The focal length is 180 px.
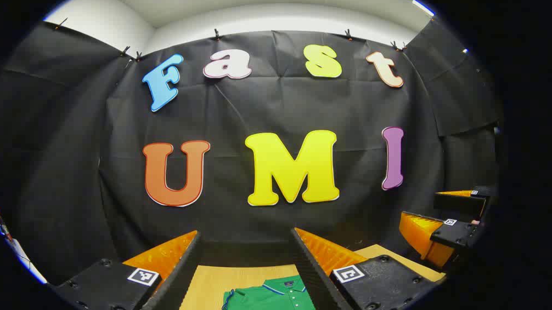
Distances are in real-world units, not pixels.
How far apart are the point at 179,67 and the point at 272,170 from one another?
815mm

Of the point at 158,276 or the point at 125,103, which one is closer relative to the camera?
the point at 158,276

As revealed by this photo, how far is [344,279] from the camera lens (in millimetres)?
60

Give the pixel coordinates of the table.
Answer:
(205, 299)

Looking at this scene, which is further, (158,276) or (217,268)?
(217,268)

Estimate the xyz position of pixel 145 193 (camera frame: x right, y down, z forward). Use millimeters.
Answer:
(-555, 187, 584)

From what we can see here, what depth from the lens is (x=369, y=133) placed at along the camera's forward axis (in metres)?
0.771

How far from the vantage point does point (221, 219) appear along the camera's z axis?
61.8 cm

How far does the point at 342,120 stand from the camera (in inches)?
30.09

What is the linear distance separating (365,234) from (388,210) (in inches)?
7.40

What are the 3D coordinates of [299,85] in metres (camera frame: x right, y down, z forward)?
(0.126, -0.390, 0.803)

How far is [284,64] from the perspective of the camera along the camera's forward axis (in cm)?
83.6

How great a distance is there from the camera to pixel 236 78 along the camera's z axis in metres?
0.780

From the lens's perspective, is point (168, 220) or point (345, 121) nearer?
point (168, 220)

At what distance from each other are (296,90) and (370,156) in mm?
495

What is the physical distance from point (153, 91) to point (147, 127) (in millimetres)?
243

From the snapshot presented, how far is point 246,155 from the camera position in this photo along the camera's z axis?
690mm

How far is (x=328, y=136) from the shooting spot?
2.407 ft
